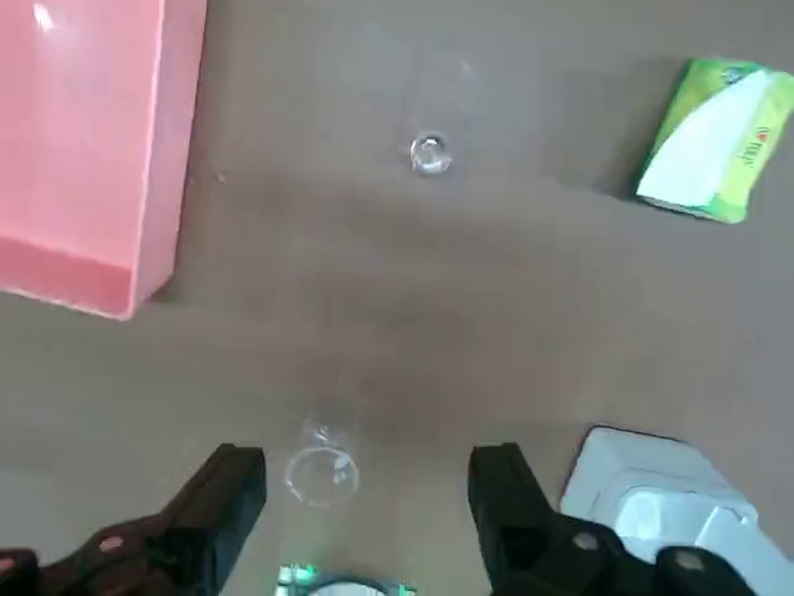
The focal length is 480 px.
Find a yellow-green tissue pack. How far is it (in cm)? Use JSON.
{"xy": [723, 124], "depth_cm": 42.0}
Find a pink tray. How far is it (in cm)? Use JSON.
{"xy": [101, 73], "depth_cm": 47.2}
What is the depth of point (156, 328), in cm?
56.2
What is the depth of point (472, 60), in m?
0.465
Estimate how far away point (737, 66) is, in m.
0.411
